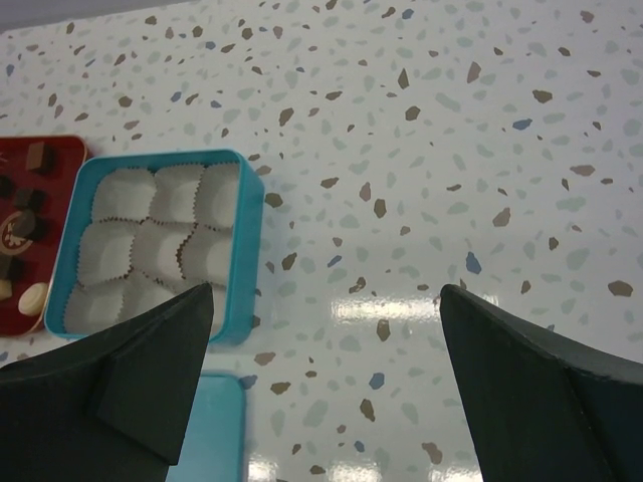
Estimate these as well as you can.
Q1. How much further from the camera does the spot at x=257, y=359 appear to be than the spot at x=592, y=425? (in mm) Reply in plain English.
A1. The front-to-back separation from the spot at x=592, y=425 back to the spot at x=257, y=359 is 311 mm.

Q2. Going by depth from the camera, is the spot at x=313, y=312 the nearer one relative to the spot at x=39, y=226?
A2. yes

Q3. Distance of the spot at x=21, y=135 from camera < 200 mm?
A3. no

Q4. Could you work out the distance between the spot at x=257, y=359 and the spot at x=21, y=135? (in mm) Reply in plain English.
A4. Between the spot at x=257, y=359 and the spot at x=21, y=135, the distance is 441 mm.

Q5. How much is the distance from the spot at x=416, y=97 to the spot at x=612, y=365? (in mm) Reply in plain English.
A5. From the spot at x=416, y=97 to the spot at x=612, y=365 it is 397 mm.

Q6. Let me know the depth of the spot at x=612, y=365. (in mm) Reply in plain English.
A6. The spot at x=612, y=365 is at a depth of 73 mm.

Q7. Give me the range from the camera to the spot at x=416, y=97. (in mm) Reply in plain English.
A7. The depth at the spot at x=416, y=97 is 423 mm.

